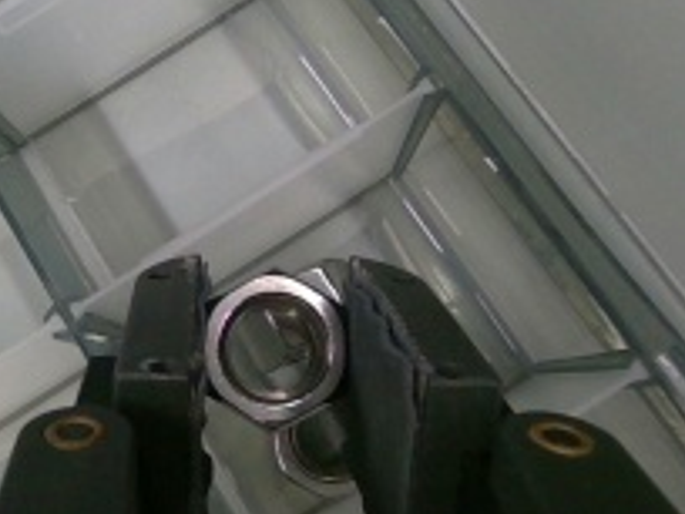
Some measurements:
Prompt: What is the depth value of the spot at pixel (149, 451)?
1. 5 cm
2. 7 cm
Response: 2

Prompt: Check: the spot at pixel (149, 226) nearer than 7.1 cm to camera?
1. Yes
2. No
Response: 2

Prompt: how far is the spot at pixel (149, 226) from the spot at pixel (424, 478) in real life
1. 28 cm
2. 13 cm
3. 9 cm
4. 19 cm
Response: 3

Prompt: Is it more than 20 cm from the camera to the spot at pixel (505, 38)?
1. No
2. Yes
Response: 1

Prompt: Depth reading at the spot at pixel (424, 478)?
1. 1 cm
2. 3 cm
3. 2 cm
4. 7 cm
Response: 4

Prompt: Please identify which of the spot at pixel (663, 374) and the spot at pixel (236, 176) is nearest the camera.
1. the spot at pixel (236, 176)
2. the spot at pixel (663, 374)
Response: 2

